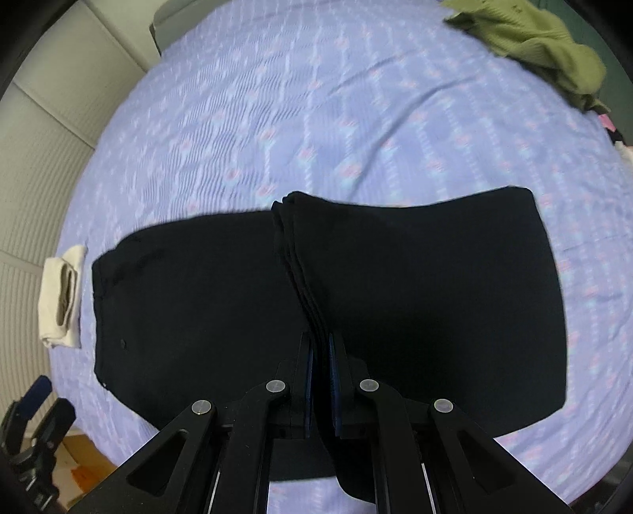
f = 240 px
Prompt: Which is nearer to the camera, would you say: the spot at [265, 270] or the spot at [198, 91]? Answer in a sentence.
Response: The spot at [265, 270] is nearer.

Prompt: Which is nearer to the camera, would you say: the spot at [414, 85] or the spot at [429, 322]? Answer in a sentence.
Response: The spot at [429, 322] is nearer.

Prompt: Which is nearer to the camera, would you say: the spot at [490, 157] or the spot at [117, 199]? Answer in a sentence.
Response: The spot at [490, 157] is nearer.

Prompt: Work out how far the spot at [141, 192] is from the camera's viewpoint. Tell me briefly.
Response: Roughly 333 mm from the viewpoint.

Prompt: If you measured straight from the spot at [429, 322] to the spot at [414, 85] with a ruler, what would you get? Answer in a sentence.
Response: It comes to 336 mm.

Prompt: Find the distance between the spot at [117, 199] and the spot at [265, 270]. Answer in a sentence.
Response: I'd say 442 mm.

